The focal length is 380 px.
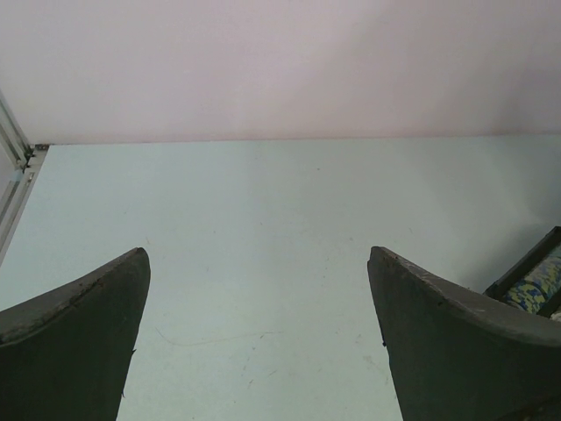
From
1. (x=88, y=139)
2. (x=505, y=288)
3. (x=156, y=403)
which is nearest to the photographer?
(x=156, y=403)

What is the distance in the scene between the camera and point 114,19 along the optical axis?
1.780ft

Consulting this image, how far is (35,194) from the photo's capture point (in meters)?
0.608

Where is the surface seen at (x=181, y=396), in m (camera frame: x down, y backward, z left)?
(0.218, -0.433, 0.117)

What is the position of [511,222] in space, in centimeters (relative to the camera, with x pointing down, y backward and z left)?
(2.0, -65.6, -39.2)

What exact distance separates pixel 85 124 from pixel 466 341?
733mm

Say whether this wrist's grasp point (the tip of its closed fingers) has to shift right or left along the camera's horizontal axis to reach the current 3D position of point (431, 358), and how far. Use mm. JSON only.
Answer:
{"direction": "right", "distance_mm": 47}

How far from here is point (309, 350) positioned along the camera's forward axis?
0.483 m

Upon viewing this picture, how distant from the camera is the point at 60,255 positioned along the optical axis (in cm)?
53.8

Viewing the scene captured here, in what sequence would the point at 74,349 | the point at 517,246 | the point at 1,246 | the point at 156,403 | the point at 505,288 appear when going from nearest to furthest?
the point at 74,349 → the point at 156,403 → the point at 505,288 → the point at 1,246 → the point at 517,246

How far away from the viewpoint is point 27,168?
26.54 inches

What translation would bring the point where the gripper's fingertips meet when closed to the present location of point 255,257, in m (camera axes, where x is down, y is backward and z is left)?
(0.052, -0.417, 0.029)

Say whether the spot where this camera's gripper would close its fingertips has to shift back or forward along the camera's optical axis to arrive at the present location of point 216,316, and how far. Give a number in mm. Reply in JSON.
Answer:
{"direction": "forward", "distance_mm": 352}

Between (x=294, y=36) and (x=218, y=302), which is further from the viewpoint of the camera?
(x=294, y=36)

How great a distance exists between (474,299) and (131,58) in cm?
63.0

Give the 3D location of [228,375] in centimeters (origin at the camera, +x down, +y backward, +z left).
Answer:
(20.1, -45.3, 6.4)

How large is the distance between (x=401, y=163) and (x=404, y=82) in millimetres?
148

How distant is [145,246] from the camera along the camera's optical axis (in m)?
0.562

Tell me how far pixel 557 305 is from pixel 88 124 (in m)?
0.780

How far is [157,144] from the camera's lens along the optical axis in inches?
27.92

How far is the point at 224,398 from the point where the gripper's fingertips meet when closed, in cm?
35.6

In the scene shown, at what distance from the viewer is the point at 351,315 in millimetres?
520

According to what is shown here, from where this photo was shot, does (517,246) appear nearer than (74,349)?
No

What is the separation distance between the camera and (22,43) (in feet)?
1.813

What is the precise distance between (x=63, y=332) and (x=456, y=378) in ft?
0.290

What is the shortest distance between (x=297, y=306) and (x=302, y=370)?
85 millimetres
